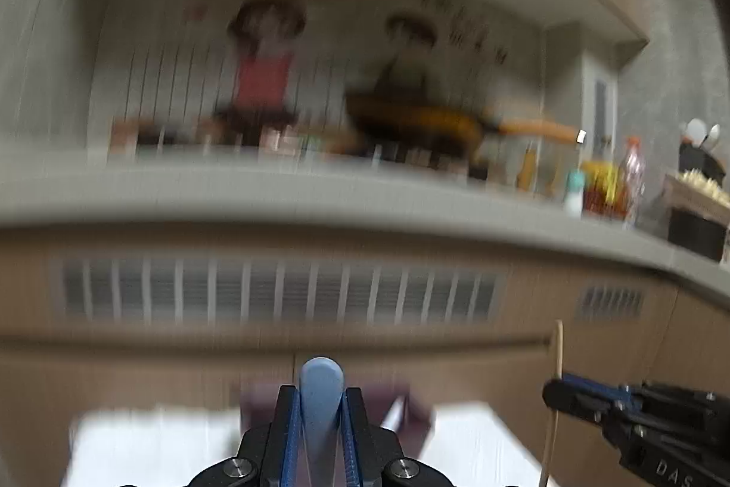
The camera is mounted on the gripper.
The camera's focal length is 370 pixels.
Input: Which way, right or left, should the grey vent grille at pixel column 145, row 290 be shifted to be centred horizontally in the image?
Output: Right.
Input: Does the grey vent grille measure over 0.043 metres across? True or false?
Output: True.
